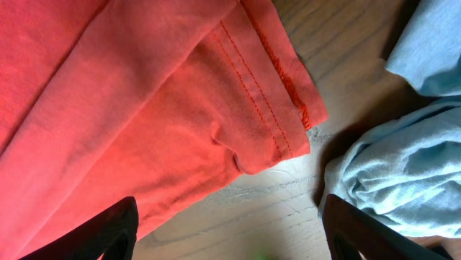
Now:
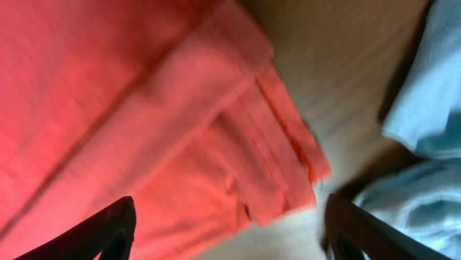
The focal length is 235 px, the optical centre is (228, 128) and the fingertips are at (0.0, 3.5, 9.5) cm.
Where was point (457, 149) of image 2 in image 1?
out of view
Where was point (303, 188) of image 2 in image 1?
[296, 133]
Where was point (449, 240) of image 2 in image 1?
[444, 185]
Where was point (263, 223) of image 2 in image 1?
[253, 173]
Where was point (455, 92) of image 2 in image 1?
out of view
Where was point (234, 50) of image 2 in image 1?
out of view
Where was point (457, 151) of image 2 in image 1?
out of view
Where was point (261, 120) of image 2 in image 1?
[249, 52]
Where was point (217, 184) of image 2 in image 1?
[202, 131]
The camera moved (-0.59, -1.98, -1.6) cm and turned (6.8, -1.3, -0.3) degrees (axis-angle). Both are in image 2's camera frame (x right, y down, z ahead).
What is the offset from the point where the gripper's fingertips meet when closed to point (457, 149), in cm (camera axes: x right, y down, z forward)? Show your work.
In image 1: out of view, so can't triangulate
Depth ~ 13.6 cm
Right of the camera = (x - centre x) * depth / focal length = (457 - 228) * 13.6 / 235 = 13.3 cm
Down from the camera = (y - centre y) * depth / focal length = (149 - 128) * 13.6 / 235 = 1.2 cm
Offset = (right, down, depth) - fingertips = (13.3, 1.2, 13.6) - (0.0, 3.5, 9.5) = (13.3, -2.3, 4.1) cm
Between the fingers? no
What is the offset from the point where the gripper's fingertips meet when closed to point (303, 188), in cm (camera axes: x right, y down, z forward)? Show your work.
In image 1: (296, 133)
Lens distortion: small
Without the rotation = (296, 133) rotated by (-6.8, 1.3, 0.3) degrees = (302, 162)
Parallax in y = 162 - 188 = -26 px
Pixels from centre = 162 - 128 = 34 px
Depth = (focal length * move down - pixels from centre * move ahead) / parallax = (235 * (-1.98) - 34 * (-1.6)) / (-26) = (-465.3 - (-54.4)) / (-26) = -410.9 / (-26) = 15.8 cm
Right of the camera = (x - centre x) * depth / focal length = (303 - 228) * 15.8 / 235 = 5.0 cm
Down from the camera = (y - centre y) * depth / focal length = (188 - 128) * 15.8 / 235 = 4.0 cm
Offset = (right, down, depth) - fingertips = (5.0, 4.0, 15.8) - (0.0, 3.5, 9.5) = (5.0, 0.5, 6.3) cm
Between the fingers? no
